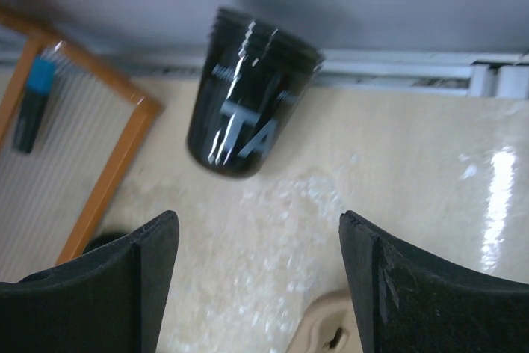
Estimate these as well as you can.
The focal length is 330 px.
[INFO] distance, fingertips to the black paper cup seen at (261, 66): 11 cm
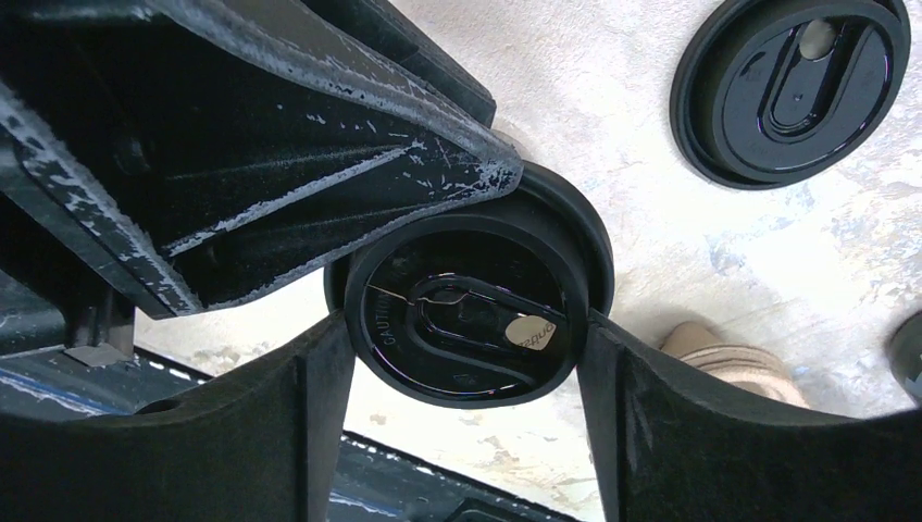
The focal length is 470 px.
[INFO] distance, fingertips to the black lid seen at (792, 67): 16 cm
